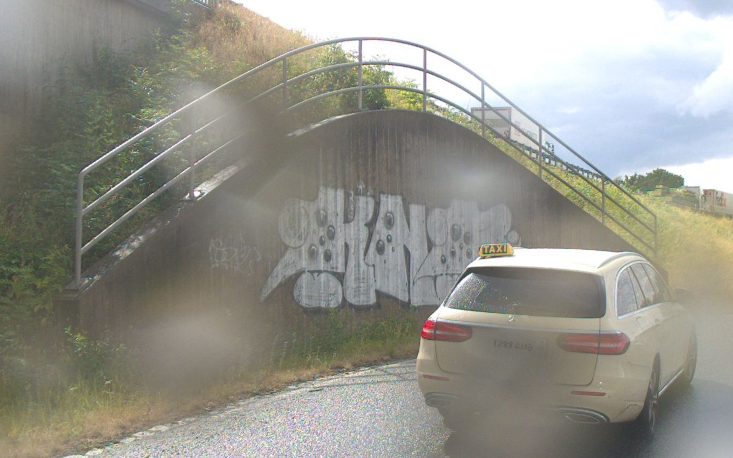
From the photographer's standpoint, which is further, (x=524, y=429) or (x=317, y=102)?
(x=317, y=102)

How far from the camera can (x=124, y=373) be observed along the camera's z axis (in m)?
9.60

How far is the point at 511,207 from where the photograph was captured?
1759cm

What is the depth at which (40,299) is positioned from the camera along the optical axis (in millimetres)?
10302

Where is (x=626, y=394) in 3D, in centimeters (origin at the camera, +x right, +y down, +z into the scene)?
(183, 111, 601)

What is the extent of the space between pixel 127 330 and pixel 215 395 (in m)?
2.14

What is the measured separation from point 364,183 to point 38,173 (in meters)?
4.96

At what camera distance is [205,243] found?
37.8 feet

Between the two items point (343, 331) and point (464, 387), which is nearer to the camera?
point (464, 387)

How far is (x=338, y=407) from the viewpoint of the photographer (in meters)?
8.10

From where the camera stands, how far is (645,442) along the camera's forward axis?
239 inches

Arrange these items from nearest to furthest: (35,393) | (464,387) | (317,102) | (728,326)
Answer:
(464,387) < (35,393) < (317,102) < (728,326)

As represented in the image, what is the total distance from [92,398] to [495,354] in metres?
4.36

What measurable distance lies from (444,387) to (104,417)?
3.05m

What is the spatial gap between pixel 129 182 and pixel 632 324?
6.58 metres

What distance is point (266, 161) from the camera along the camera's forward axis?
12.7 meters

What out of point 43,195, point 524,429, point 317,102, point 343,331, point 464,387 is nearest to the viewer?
point 464,387

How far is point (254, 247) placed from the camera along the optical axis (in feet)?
40.5

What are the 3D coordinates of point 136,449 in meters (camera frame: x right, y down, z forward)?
(-1.75, 1.61, 6.78)

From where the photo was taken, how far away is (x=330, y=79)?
15843 mm

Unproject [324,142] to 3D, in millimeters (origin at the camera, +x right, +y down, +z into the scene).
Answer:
(-656, -1291, 13771)

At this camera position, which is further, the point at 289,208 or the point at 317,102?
the point at 317,102

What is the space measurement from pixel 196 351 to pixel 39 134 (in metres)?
6.74
